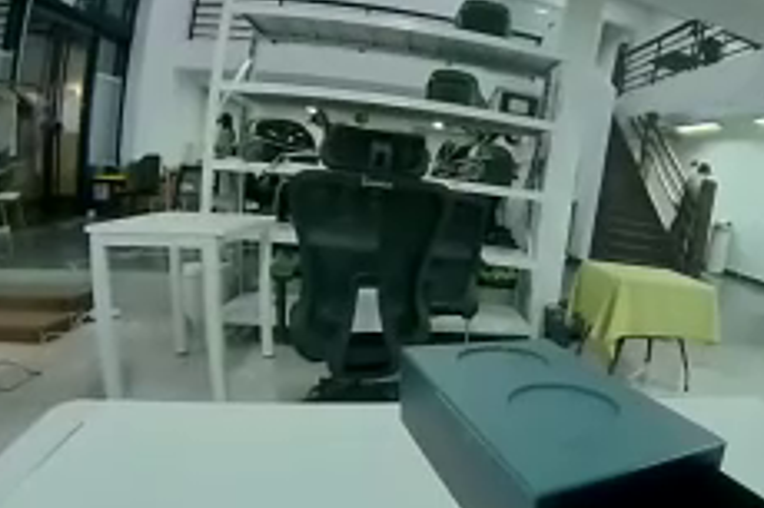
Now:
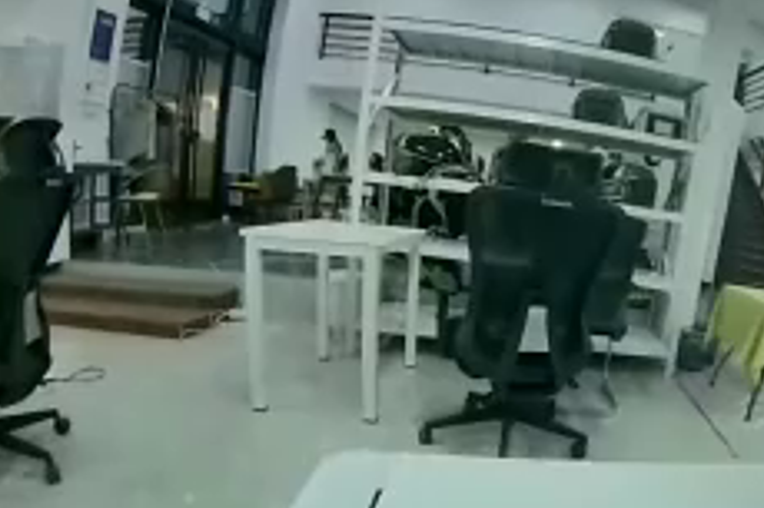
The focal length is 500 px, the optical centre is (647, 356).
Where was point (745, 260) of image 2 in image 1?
[620, 237]
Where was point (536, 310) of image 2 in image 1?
[366, 290]
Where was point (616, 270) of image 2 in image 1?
[452, 248]
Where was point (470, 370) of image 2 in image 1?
[307, 355]
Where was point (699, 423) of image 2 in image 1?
hidden
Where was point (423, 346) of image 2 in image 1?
[276, 336]
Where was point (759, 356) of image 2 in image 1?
[612, 329]
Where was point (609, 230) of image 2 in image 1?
[435, 209]
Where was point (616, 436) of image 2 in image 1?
hidden
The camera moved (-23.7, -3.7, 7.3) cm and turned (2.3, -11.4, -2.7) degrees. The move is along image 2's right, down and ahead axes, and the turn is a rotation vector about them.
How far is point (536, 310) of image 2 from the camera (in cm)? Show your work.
Same point in image 1: (366, 290)
Lens distortion: too large to triangulate
Depth ≈ 164.9 cm
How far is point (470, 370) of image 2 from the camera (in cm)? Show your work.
Same point in image 1: (307, 355)
Lens distortion: too large to triangulate
Depth ≈ 165.8 cm
